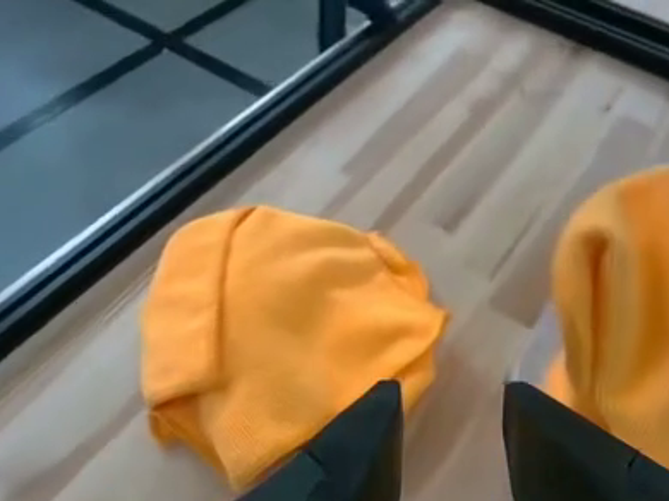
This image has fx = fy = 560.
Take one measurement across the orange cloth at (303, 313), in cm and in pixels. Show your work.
Physical span ≈ 20.2 cm
Edge pixels: (144, 391), (411, 261)
Span in the image = √((411 − 144)² + (391 − 261)²) = 297 px
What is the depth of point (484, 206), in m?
0.469
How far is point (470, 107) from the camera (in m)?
0.542
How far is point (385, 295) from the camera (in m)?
0.387
